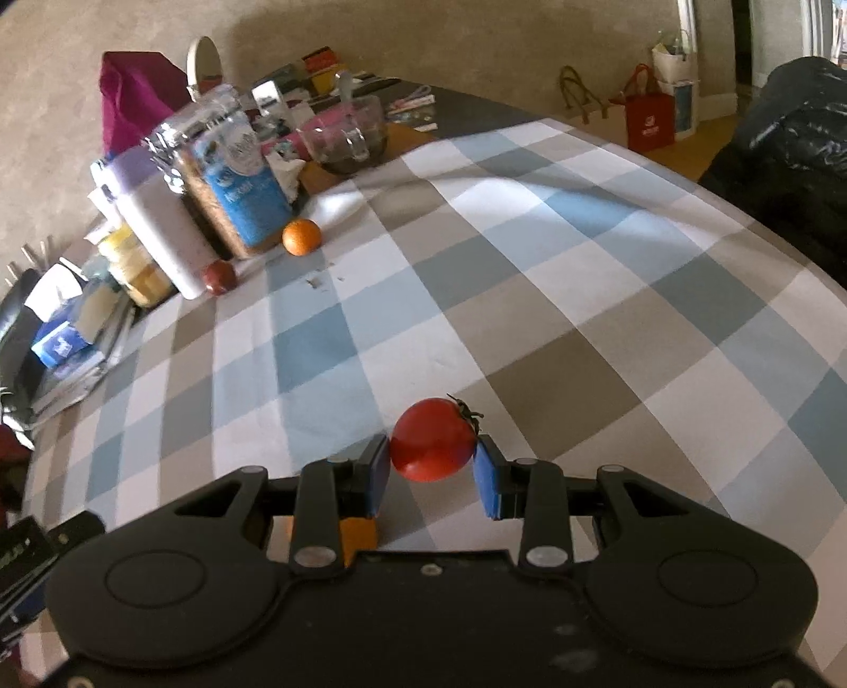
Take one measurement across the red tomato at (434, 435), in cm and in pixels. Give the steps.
True size ≈ 2.9 cm
Edges: (426, 481), (441, 398)
Apparent size = √((441 - 426)² + (481 - 398)²) = 84 px
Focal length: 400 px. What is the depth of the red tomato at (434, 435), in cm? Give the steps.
Distance = focal length × true size / apparent size = 400 × 2.9 / 84 = 13.8 cm
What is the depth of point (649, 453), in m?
0.166
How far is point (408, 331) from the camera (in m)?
0.261
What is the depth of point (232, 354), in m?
0.302
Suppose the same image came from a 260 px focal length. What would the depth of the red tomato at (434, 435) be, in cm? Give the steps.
Distance = focal length × true size / apparent size = 260 × 2.9 / 84 = 9.0 cm
